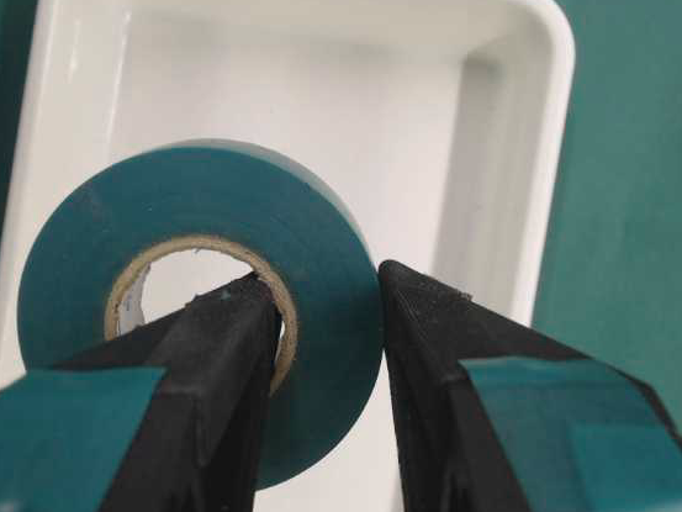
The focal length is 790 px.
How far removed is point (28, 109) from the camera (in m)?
0.34

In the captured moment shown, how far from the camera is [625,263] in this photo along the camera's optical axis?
36.1 centimetres

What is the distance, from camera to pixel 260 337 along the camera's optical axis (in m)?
0.13

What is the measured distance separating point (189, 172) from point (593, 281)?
26.7 cm

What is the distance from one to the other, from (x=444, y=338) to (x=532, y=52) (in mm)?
248

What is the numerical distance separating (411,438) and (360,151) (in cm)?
25.3

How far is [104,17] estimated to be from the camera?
1.168ft

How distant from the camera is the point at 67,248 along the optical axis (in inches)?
5.48

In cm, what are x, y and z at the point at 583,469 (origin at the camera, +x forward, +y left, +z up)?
(7.6, -2.3, -2.1)

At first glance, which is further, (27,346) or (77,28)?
(77,28)

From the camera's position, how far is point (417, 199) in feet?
1.20

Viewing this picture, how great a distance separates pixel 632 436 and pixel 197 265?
0.30 m

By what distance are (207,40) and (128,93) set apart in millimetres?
45

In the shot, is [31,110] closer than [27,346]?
No

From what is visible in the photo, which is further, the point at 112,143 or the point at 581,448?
the point at 112,143

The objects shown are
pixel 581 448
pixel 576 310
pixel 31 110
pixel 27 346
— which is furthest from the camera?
pixel 576 310

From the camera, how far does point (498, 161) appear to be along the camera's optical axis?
1.159 feet

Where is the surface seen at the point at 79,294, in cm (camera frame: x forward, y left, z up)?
(14.1, 4.8, -0.7)

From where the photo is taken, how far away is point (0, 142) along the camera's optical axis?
372mm

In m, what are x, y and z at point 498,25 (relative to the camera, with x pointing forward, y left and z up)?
(0.336, -0.067, 0.098)

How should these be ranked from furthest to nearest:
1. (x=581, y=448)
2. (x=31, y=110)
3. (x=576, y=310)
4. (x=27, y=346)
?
(x=576, y=310) → (x=31, y=110) → (x=27, y=346) → (x=581, y=448)

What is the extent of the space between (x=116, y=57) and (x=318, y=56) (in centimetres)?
9.6

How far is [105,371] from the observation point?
3.84 inches
